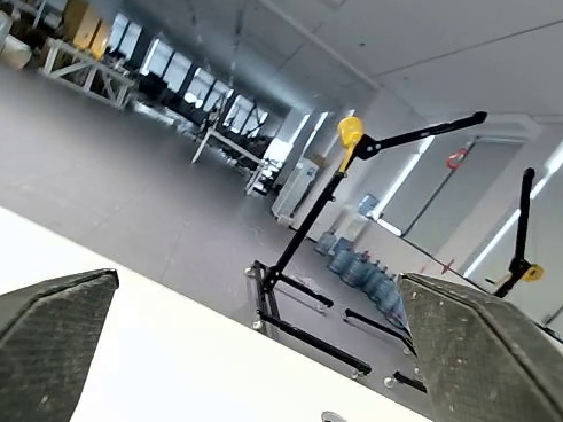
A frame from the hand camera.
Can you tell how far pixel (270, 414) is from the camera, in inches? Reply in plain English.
The z-distance from the camera to pixel (270, 414) is 14.1 inches.
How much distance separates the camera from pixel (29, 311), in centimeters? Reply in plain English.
Relative to the camera, pixel (29, 311) sits at a depth of 6.0 centimeters.
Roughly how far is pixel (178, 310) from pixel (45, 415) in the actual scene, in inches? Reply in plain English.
Pixel (45, 415) lies at a distance from pixel (178, 310) of about 15.7 inches.
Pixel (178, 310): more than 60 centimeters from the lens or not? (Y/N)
N.
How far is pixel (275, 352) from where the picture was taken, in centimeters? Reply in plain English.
The range from the camera to pixel (275, 352) is 48.4 centimeters.
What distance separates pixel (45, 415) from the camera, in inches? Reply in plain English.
From the viewpoint of this photo, pixel (45, 415) is 2.4 inches away.
